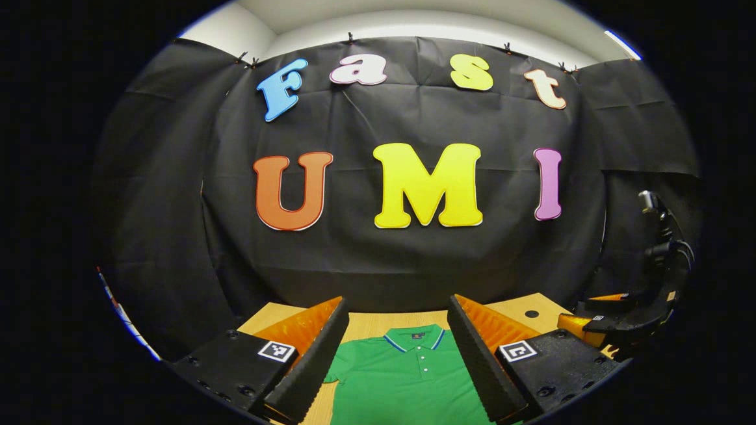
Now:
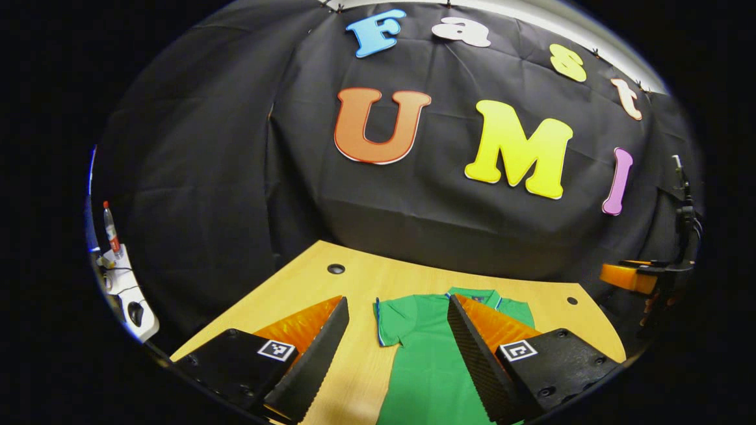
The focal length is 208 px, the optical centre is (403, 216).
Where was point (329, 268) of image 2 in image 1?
hidden
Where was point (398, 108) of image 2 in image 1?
[304, 172]
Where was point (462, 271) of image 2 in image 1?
[401, 311]
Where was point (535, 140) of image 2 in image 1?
[439, 172]
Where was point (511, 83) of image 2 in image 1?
[408, 117]
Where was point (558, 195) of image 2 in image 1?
[478, 220]
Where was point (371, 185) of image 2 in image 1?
[295, 249]
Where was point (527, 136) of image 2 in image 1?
[430, 171]
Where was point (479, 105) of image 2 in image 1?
[376, 152]
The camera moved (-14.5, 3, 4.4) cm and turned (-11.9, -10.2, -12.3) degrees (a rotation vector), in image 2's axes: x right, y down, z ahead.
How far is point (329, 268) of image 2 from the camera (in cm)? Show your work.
Same point in image 1: hidden, so can't triangulate
Depth by eye ≈ 54.3 cm
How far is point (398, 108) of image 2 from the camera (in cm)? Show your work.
Same point in image 1: (304, 172)
Lens distortion: too large to triangulate
Depth by eye ≈ 56.2 cm
